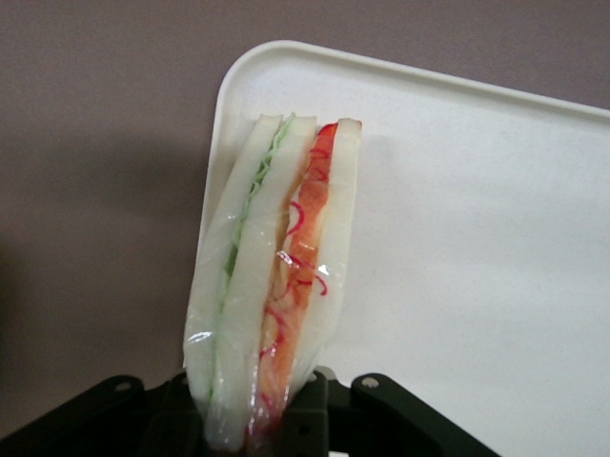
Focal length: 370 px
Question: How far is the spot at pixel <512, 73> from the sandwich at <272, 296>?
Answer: It's about 18.1 cm.

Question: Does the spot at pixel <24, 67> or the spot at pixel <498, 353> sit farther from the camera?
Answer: The spot at pixel <498, 353>, it's more distant.

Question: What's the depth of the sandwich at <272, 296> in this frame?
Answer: The sandwich at <272, 296> sits about 10.7 cm away.

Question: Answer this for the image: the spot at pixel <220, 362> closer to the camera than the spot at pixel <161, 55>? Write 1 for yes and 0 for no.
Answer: 1

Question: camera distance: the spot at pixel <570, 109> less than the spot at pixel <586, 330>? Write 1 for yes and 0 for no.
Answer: 1

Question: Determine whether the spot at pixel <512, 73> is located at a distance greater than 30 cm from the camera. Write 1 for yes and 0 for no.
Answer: 0

